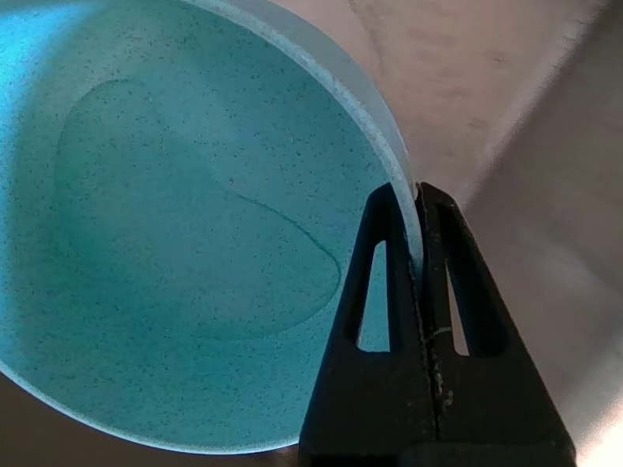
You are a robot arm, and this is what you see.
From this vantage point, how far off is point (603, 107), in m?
It's 0.285 meters away.
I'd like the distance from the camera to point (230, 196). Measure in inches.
Around 6.7 inches.
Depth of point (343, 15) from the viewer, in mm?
The camera is 358 millimeters from point (343, 15).
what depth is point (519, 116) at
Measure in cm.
Close to 34.2 centimeters.
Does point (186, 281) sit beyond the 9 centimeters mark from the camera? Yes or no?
Yes.
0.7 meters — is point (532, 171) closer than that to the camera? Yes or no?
Yes.
